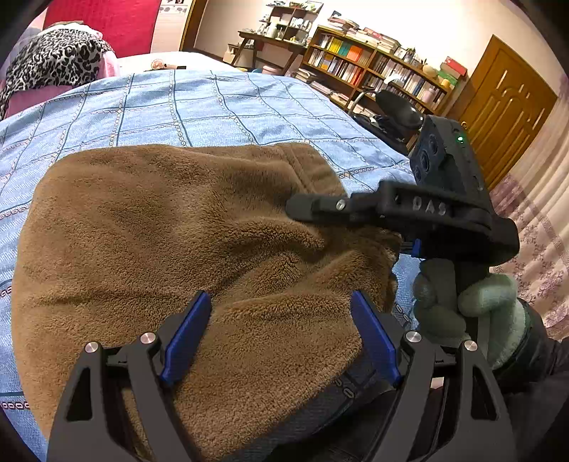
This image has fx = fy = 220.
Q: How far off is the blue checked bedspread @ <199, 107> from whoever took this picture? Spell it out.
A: Four hundred forty millimetres
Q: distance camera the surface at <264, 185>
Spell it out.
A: One hundred sixty-five millimetres
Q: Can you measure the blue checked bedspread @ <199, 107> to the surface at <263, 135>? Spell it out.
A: One hundred ninety millimetres
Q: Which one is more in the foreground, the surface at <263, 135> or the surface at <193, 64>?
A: The surface at <263, 135>
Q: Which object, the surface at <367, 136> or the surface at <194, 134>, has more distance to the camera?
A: The surface at <367, 136>
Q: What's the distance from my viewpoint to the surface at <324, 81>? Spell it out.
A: Two thousand one hundred four millimetres
